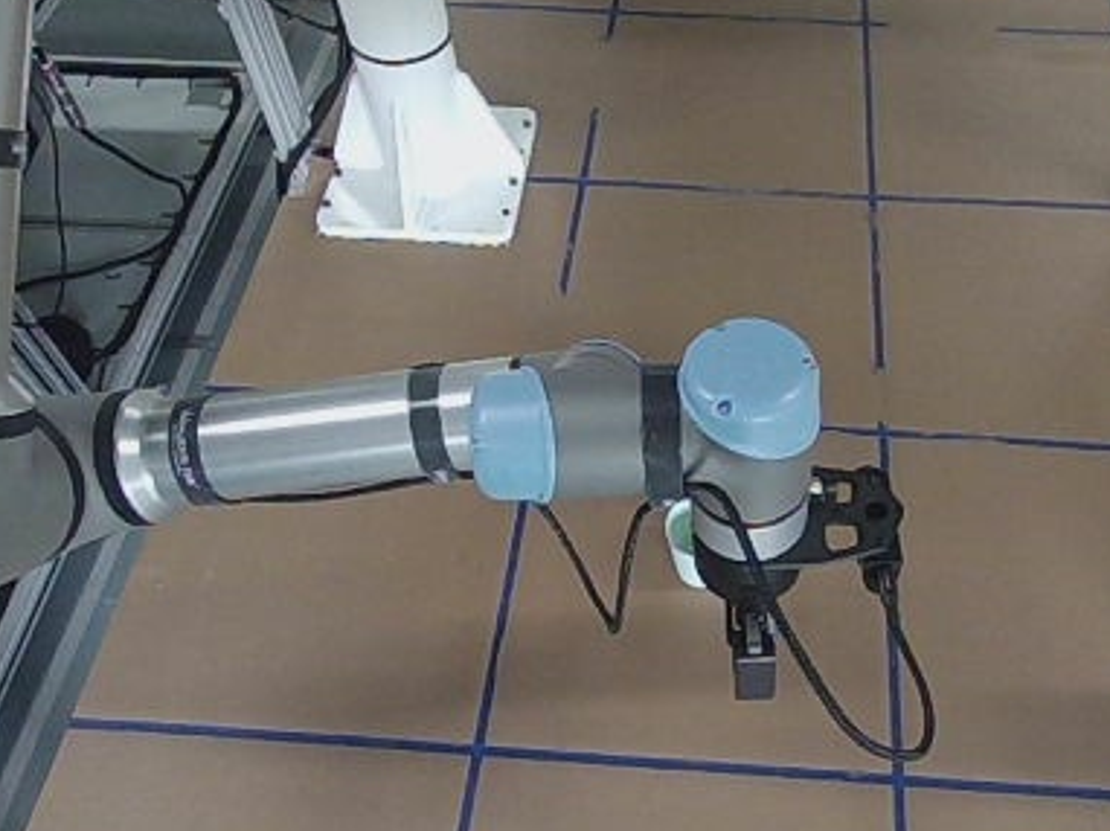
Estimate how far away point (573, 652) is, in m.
1.078
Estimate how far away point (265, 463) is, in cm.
71.8
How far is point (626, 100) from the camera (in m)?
1.576
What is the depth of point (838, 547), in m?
0.681
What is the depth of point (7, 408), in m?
0.605
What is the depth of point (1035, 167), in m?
1.504
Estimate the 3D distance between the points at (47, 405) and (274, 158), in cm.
85.8
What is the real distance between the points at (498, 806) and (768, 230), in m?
0.808
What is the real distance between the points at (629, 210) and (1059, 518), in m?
0.683
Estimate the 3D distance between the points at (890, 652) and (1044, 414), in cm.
37.1
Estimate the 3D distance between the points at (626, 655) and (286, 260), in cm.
71.5
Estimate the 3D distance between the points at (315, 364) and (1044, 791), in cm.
93.5
